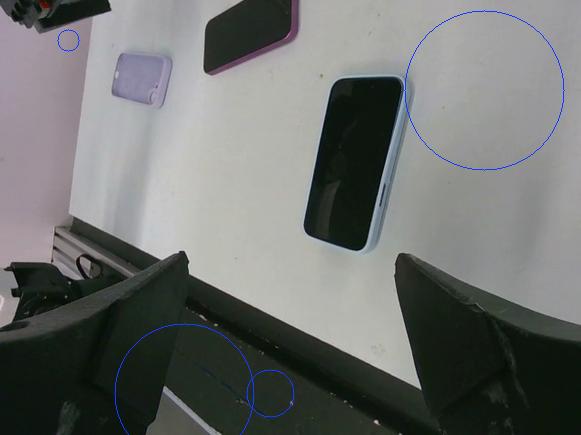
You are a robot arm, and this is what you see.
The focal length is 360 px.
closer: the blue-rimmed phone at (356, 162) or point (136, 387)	point (136, 387)
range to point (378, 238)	29.6 centimetres
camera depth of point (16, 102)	65.3 centimetres
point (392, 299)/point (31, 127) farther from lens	point (31, 127)
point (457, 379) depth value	9.3 centimetres
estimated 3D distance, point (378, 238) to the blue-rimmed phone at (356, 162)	6.7 centimetres
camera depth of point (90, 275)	63.4 centimetres
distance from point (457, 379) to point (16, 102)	83.4 centimetres
